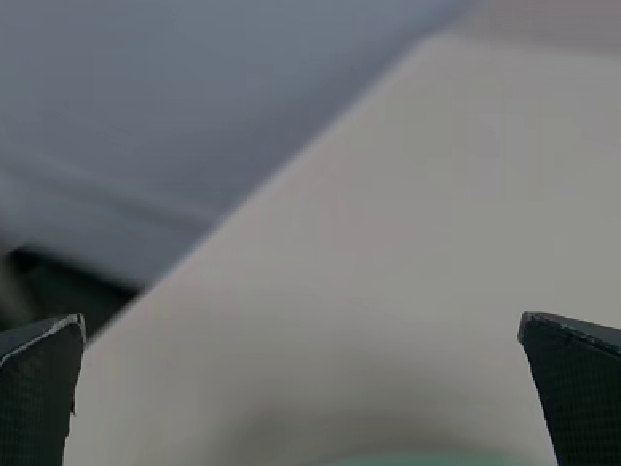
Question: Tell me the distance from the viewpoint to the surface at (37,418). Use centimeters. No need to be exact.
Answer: The camera is 8 centimetres from the surface at (37,418).

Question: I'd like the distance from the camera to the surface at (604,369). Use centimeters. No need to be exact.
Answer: Close to 8 centimetres.

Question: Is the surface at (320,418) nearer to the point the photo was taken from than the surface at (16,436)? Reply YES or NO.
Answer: NO.

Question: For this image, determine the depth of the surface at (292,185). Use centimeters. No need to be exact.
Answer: It's 34 centimetres away.

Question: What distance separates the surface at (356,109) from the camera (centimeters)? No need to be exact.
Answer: 41 centimetres, roughly.

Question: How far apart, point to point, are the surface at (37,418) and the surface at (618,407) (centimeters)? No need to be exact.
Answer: 7 centimetres

